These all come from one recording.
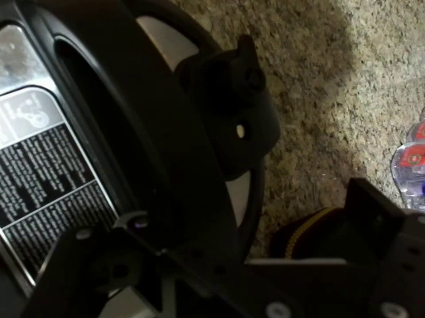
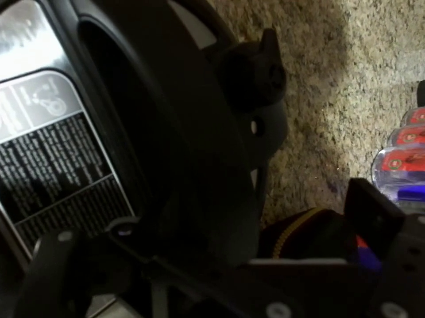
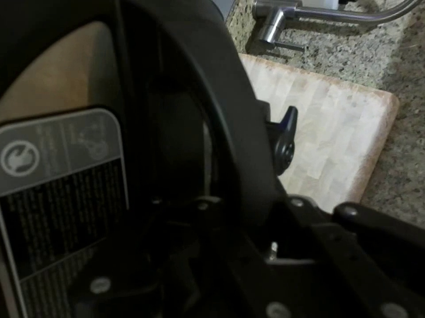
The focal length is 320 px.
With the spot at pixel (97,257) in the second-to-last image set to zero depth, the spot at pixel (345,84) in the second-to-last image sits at 30.3 cm.
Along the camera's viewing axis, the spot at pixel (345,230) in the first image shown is 27.5 cm out.
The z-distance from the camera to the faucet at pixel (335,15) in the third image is 72.3 cm.
